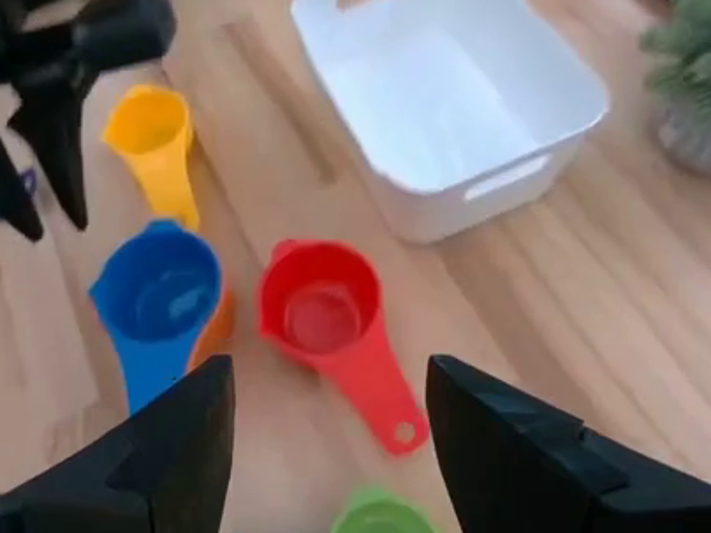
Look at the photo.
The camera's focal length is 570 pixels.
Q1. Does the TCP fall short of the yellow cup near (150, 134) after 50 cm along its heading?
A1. no

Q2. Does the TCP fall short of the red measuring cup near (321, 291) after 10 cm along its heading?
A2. yes

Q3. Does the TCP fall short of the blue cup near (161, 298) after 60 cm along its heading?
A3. no

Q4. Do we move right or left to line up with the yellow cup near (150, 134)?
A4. The answer is left.

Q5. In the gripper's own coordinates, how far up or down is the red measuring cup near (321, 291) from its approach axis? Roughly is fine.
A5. It's 9 cm down.

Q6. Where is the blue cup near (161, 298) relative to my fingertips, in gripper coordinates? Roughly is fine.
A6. Go 9 cm left, 9 cm down and 26 cm forward.

